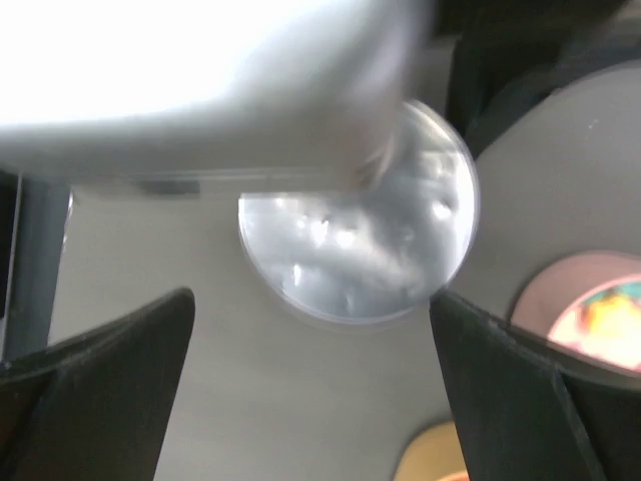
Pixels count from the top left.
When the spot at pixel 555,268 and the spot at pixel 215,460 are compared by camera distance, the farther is the spot at pixel 215,460.
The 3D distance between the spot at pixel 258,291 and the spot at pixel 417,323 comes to 9.1 centimetres.
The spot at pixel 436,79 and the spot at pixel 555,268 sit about 11.1 centimetres from each other.
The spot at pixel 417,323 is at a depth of 22.1 centimetres.
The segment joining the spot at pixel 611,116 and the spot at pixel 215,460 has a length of 30.0 centimetres.
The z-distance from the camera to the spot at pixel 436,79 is 18.2 centimetres.
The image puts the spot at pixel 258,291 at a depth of 22.0 centimetres.
